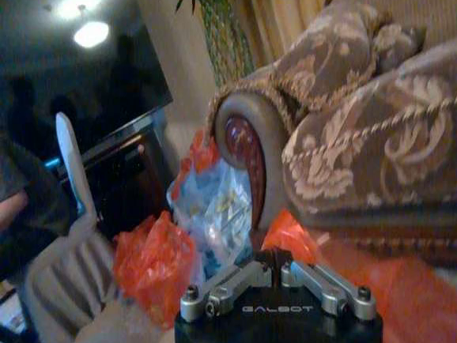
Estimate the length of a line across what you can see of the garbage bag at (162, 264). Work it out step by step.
True size ≈ 38.0 cm
Edge pixels: (127, 296), (191, 239)
Size in the image = √((191 − 127)² + (296 − 239)²) = 86 px
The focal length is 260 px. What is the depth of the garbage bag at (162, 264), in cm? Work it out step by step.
Depth = focal length × true size ÷ size in the image = 260 × 38.0 ÷ 86 = 114.9 cm
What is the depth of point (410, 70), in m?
0.651
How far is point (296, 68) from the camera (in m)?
0.862
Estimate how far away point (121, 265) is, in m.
1.337
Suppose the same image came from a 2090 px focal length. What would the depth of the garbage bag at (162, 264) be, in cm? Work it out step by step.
Depth = focal length × true size ÷ size in the image = 2090 × 38.0 ÷ 86 = 923.5 cm
